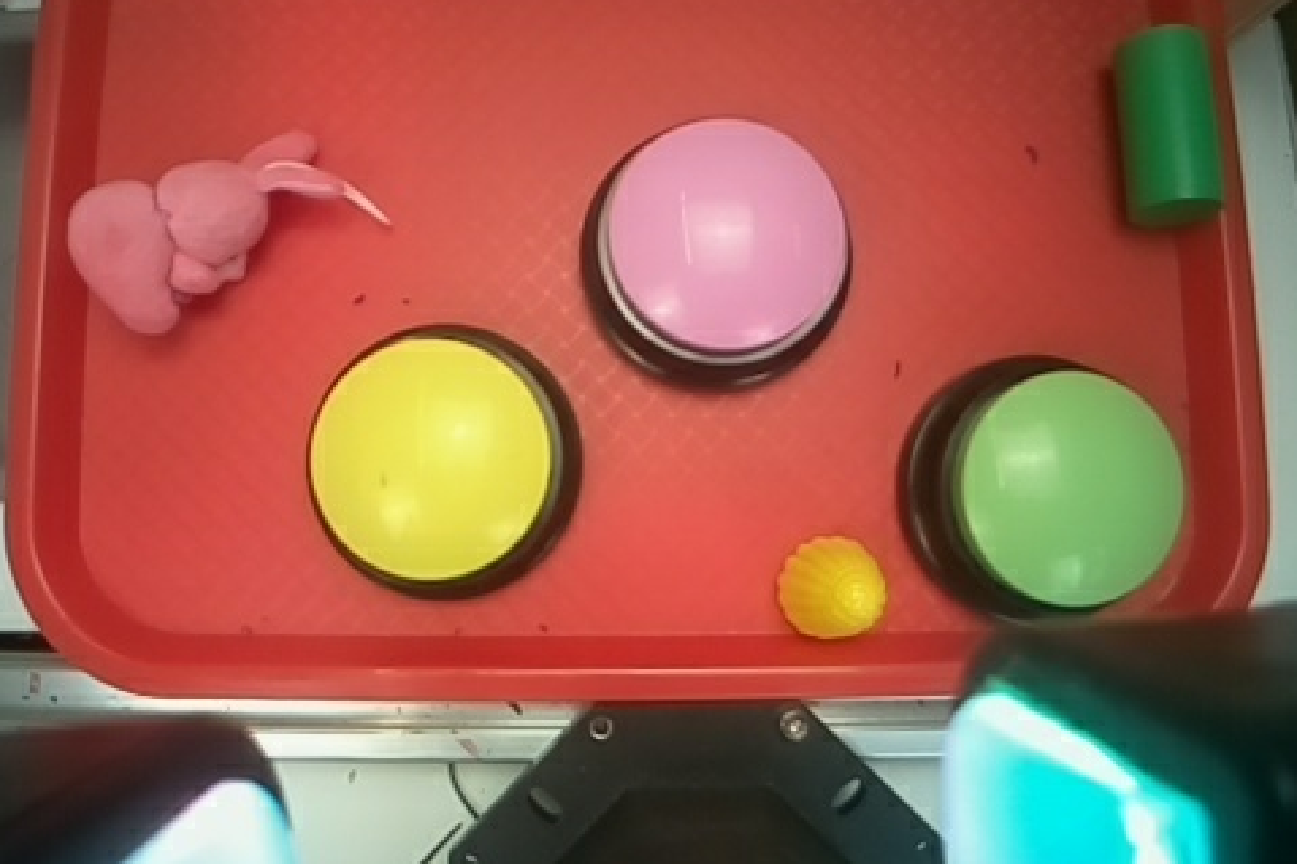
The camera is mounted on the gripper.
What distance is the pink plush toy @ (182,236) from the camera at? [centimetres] 26.6 centimetres or so.
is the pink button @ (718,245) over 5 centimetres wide Yes
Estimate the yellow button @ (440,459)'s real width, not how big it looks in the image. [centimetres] Approximately 7.9 centimetres.
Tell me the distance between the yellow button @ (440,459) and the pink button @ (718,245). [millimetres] Close to 106 millimetres.
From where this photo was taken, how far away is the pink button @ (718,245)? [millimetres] Approximately 272 millimetres.
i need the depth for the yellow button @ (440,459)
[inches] Roughly 10.2 inches from the viewpoint.
